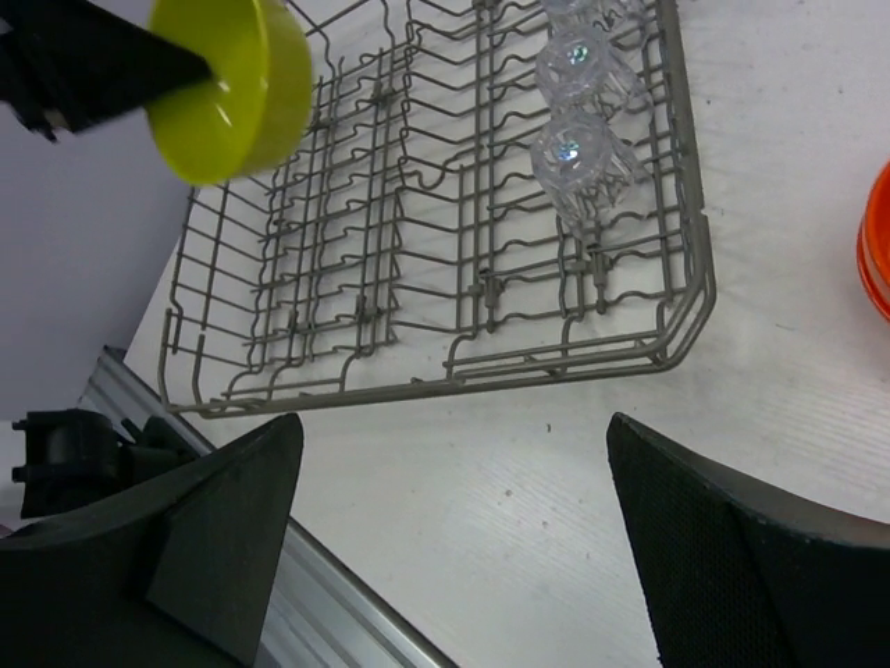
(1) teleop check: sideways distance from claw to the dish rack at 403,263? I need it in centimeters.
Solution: 4.3 cm to the left
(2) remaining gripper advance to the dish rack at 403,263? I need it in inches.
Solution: 10.5 in
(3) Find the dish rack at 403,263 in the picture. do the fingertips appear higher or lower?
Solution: lower
